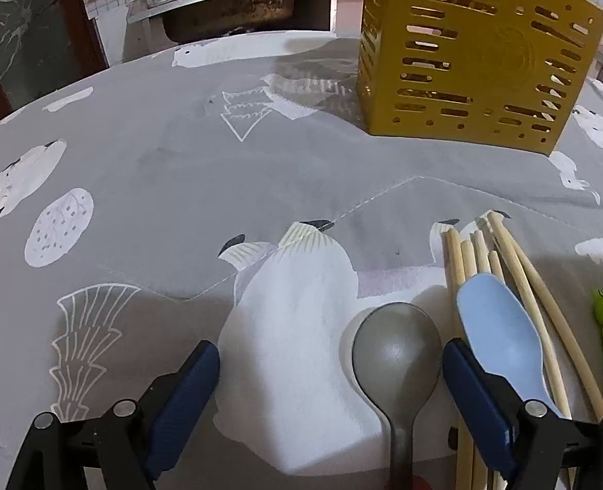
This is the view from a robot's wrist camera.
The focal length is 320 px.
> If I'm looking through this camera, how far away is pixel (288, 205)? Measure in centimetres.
Roughly 15.8 centimetres from the viewpoint.
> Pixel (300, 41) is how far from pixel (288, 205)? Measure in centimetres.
Around 23.4 centimetres, point to point.
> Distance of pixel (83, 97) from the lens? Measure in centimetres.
It's about 26.9 centimetres away.
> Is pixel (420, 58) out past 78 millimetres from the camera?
Yes
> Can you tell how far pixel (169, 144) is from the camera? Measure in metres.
Around 0.192 metres.
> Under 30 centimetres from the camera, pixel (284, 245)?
Yes
